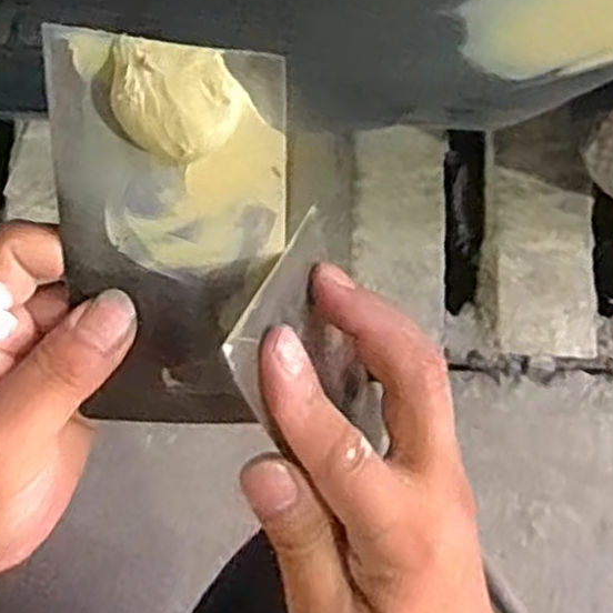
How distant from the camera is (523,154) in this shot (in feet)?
3.08

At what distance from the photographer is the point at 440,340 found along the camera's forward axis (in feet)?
3.01

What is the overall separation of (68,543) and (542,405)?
0.47 metres

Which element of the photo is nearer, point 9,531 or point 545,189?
point 9,531

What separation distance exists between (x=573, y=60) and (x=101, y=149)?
283 millimetres

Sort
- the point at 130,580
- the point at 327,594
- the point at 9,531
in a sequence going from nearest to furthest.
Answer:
the point at 9,531 < the point at 327,594 < the point at 130,580

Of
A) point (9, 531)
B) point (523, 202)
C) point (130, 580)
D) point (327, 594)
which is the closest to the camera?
point (9, 531)

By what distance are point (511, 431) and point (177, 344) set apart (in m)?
0.63

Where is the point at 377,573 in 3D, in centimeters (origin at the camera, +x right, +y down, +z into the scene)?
(2.1, 8.1, 28.8)

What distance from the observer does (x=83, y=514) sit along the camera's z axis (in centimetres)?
82.4

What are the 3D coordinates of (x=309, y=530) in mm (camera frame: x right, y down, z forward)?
(0, 69, 291)

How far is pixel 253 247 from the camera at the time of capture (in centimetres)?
28.0

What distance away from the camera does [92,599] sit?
0.82m

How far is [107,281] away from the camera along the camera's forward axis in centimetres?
28.2

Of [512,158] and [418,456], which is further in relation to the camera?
[512,158]

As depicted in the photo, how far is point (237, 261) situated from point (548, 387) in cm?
66.0

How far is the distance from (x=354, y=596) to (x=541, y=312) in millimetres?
669

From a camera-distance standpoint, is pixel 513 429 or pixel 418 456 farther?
pixel 513 429

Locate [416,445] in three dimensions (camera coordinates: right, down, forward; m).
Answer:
(0.036, 0.044, 0.298)

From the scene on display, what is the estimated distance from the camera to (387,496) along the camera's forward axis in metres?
0.28

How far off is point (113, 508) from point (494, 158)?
536mm

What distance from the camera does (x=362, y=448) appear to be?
285 mm

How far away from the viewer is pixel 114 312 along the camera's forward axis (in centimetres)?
28.4
